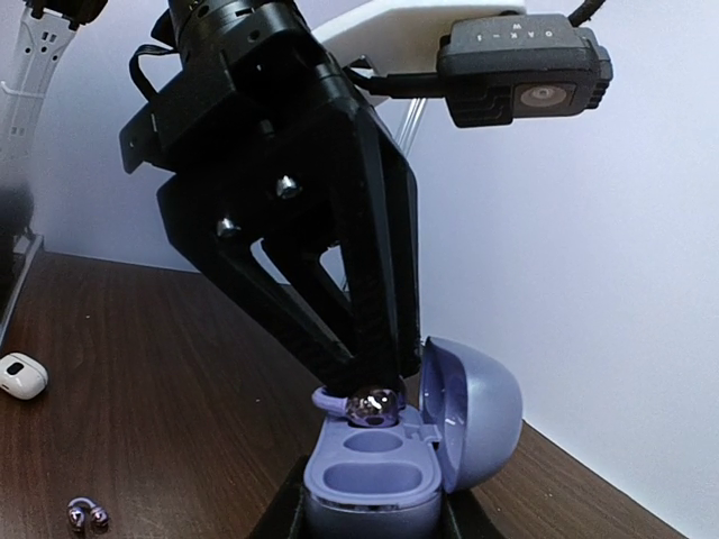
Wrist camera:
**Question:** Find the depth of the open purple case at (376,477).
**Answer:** 0.067 meters.

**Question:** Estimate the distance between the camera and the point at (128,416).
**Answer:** Around 0.288 meters.

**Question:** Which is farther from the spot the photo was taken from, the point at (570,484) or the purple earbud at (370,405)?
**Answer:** The point at (570,484), by depth.

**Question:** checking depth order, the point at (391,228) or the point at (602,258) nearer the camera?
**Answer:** The point at (391,228) is closest.

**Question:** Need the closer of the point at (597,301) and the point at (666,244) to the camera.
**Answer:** That would be the point at (666,244).

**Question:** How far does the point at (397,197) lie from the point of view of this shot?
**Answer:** Its depth is about 0.131 meters.

